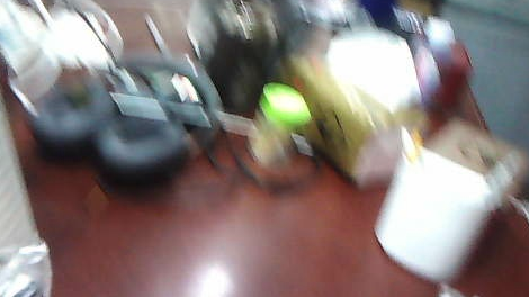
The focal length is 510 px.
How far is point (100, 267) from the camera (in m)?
0.410
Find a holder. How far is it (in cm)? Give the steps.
Location: (432, 216)
Edge pixels: (387, 194), (476, 238)
Size in pixels = sqrt((476 - 387)^2 + (238 - 194)^2) = 99 px
True size: about 9.1 cm
Depth = focal length * true size / size in pixels = 510 * 9.1 / 99 = 46.9 cm
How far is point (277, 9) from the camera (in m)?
0.676
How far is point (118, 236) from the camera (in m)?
0.444
